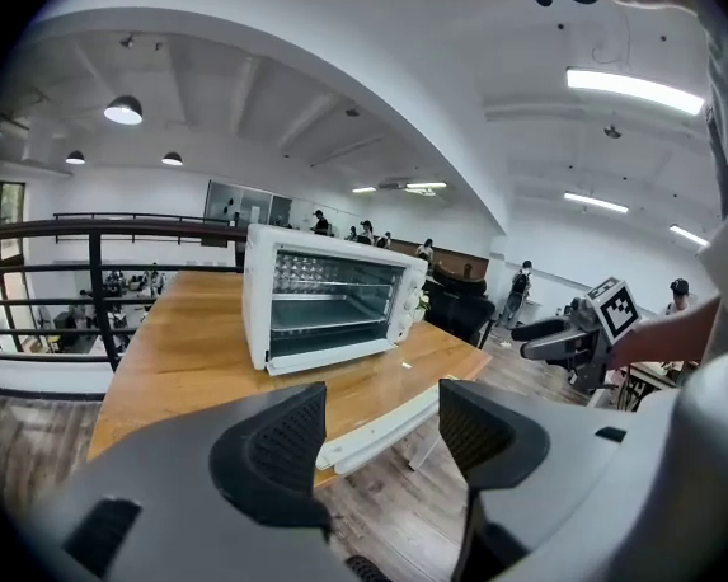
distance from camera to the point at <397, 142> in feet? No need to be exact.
11 feet
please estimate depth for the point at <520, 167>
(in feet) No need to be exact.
9 feet
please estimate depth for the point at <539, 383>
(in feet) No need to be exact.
6 feet
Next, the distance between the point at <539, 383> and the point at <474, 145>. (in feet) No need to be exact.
11 feet
